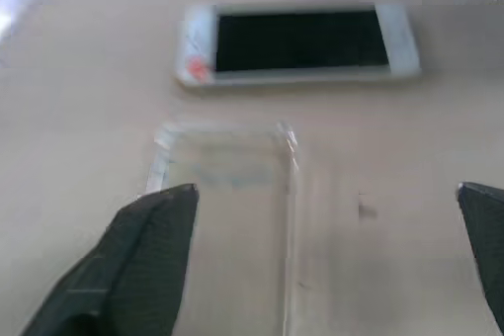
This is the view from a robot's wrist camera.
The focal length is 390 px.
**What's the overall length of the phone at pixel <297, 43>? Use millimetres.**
It's about 121 mm long.

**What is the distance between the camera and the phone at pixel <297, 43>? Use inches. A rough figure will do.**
About 8 in.

